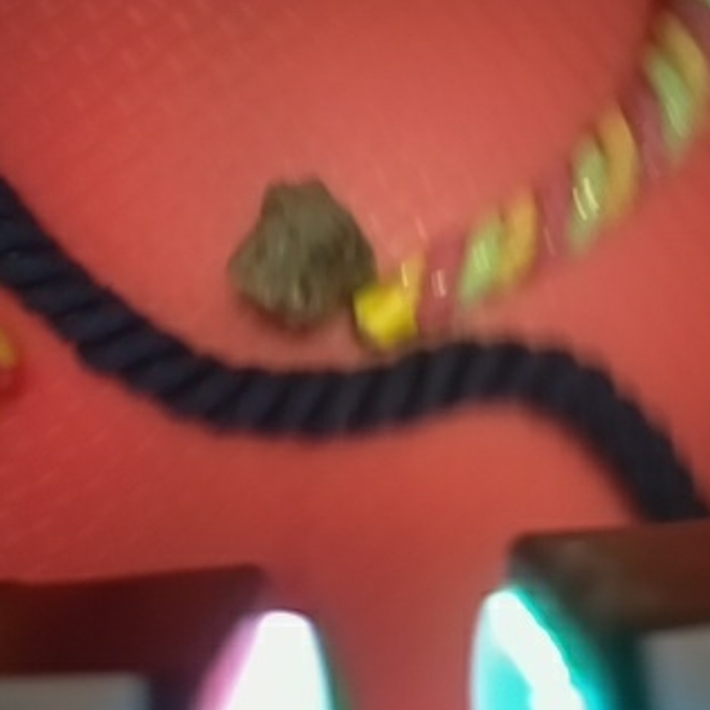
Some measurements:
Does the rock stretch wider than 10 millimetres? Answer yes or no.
yes
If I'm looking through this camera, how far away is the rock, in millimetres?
168 millimetres.
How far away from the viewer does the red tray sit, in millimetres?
Depth: 180 millimetres.
